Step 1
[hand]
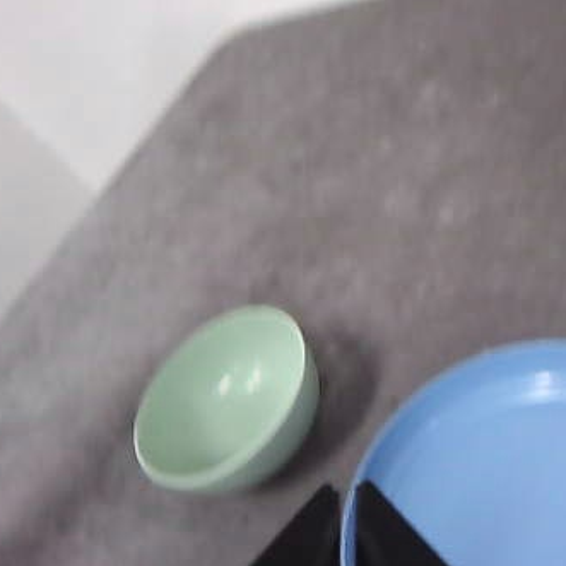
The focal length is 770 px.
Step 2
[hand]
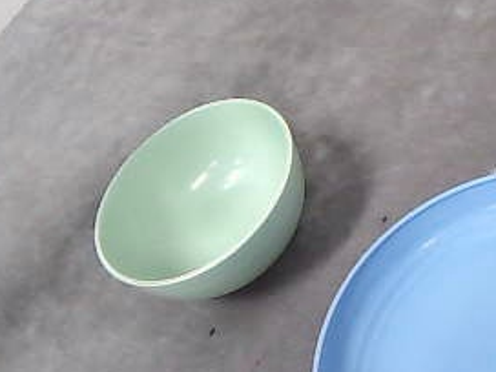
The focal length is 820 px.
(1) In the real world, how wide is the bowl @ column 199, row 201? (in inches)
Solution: 5.2
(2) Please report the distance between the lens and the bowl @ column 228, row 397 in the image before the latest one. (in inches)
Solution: 22.2
